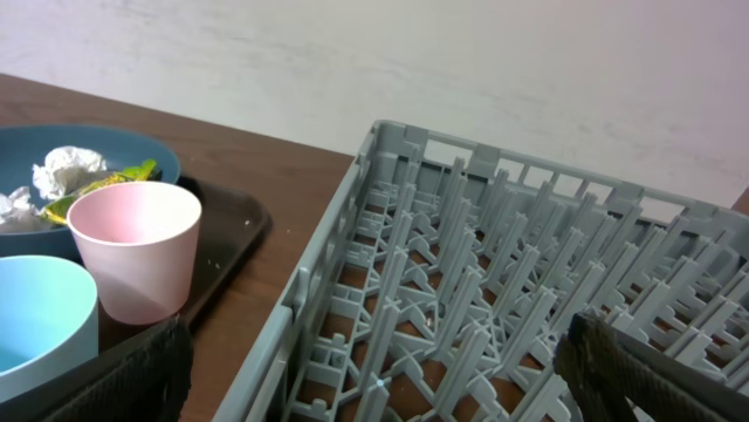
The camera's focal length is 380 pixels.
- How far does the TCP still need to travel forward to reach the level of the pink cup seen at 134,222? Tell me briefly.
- About 0.178 m, forward only.
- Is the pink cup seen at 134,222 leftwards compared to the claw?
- Yes
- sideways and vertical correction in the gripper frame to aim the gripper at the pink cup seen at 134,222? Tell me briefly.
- Shift 0.178 m to the left and 0.054 m down.
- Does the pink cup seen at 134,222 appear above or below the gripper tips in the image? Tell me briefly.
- In the image, the pink cup seen at 134,222 is above the gripper tips.
